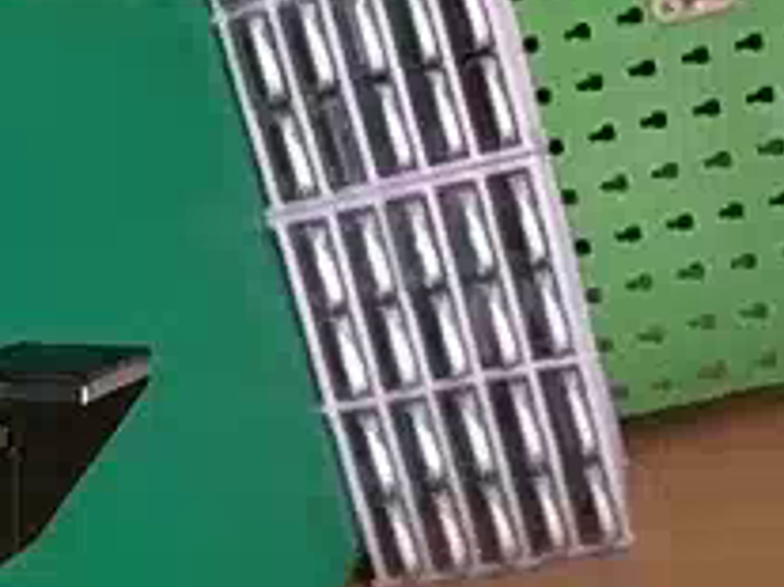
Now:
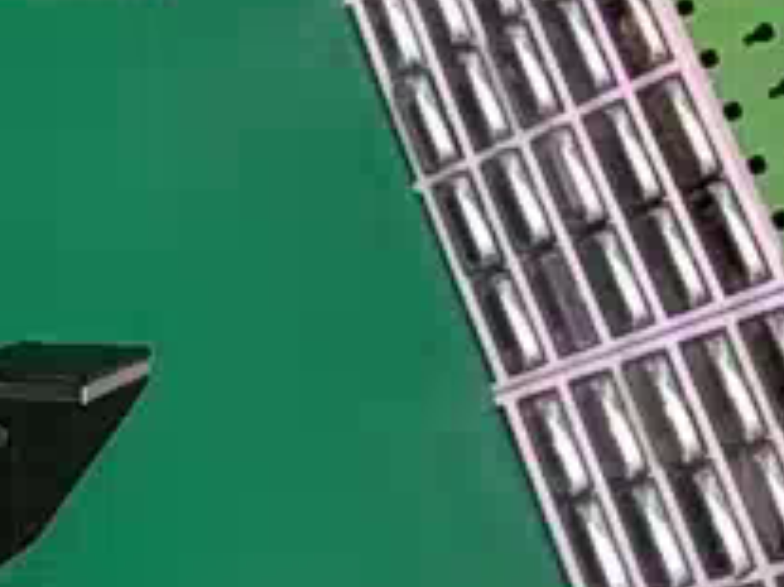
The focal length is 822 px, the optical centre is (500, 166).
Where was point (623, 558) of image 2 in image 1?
[365, 362]
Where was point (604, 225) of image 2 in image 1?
[384, 78]
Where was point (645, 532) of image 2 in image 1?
[386, 341]
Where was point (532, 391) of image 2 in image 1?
[302, 218]
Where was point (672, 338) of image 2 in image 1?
[429, 184]
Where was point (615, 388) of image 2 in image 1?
[376, 222]
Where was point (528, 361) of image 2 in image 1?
[301, 191]
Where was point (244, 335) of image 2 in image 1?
[31, 138]
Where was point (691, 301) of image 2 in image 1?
[450, 154]
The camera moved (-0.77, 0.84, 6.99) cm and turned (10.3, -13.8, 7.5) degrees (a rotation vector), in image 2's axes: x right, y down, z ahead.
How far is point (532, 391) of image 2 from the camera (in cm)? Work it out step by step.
Same point in image 1: (302, 218)
Lens distortion: small
Without the rotation = (302, 218) rotated by (-10.3, 13.8, -7.5) degrees = (519, 379)
Disparity in x = 519 - 532 = -13 px
Pixels from centre = 519 - 500 = 19 px
Depth = (focal length * move right - pixels from centre * move ahead) / disparity = (822 * (-0.77) - 19 * 6.99) / (-13) = (-632.94 - 132.81) / (-13) = -765.75 / (-13) = 58.9 cm
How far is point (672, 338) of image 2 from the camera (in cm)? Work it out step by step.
Same point in image 1: (429, 184)
Lens distortion: small
Without the rotation = (429, 184) rotated by (-10.3, 13.8, -7.5) degrees = (642, 331)
Disparity in x = 642 - 672 = -30 px
Pixels from centre = 642 - 500 = 142 px
Depth = (focal length * move right - pixels from centre * move ahead) / disparity = (822 * (-0.77) - 142 * 6.99) / (-30) = (-632.94 - 992.58) / (-30) = -1625.52 / (-30) = 54.2 cm
